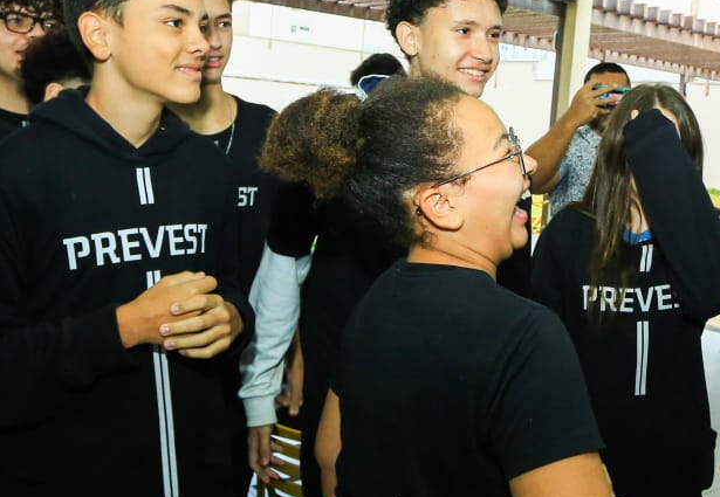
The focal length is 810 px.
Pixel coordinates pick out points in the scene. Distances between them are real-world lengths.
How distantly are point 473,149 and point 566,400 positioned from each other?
1.41 ft

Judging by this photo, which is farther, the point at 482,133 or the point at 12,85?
the point at 12,85

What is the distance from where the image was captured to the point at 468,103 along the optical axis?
4.17 feet

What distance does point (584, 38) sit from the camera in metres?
7.74

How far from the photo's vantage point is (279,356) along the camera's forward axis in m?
2.10

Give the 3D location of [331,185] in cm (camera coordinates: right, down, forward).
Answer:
(-4, -11, 138)

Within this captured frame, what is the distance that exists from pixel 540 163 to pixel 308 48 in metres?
10.3

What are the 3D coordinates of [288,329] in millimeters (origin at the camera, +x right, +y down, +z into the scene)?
(-174, 206, 2107)

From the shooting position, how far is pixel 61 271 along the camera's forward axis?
60.5 inches

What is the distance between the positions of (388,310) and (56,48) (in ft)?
6.12

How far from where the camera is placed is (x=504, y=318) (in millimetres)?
1035

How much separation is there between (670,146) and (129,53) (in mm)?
1199

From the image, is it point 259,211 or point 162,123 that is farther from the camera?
point 259,211

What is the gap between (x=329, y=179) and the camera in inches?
53.9

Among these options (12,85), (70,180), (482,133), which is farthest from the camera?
(12,85)

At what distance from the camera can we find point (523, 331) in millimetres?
1019

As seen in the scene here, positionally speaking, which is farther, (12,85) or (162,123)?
(12,85)

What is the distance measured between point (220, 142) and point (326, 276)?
0.99 meters

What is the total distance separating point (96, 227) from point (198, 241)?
8.1 inches

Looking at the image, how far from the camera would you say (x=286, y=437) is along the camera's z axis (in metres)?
2.32

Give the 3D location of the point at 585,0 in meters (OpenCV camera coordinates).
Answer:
(2.21, -2.42, 7.71)

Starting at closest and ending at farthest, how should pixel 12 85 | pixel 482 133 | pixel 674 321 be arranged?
pixel 482 133 < pixel 674 321 < pixel 12 85

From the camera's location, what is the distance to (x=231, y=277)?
5.96 ft
